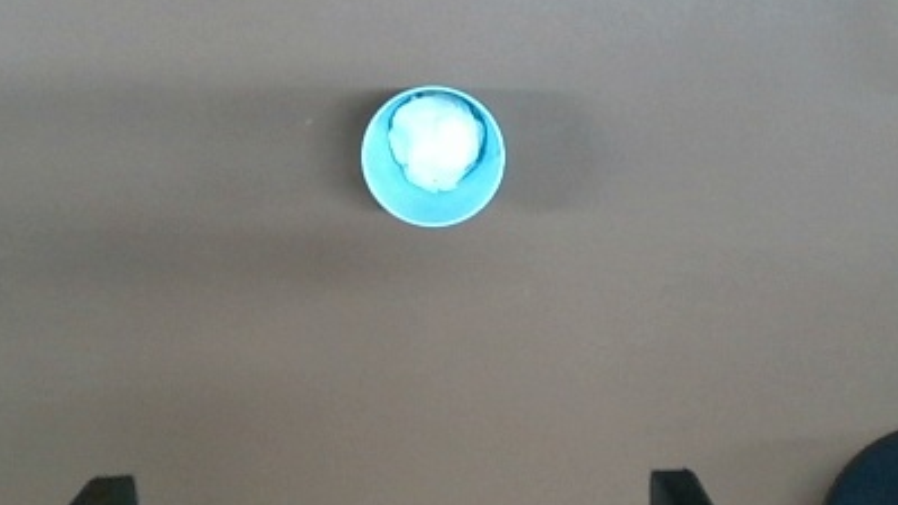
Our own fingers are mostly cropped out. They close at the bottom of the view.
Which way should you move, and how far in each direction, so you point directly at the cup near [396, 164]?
left: 2.1 centimeters, up: 1.8 centimeters

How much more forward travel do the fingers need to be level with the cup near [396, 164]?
37.5 centimeters

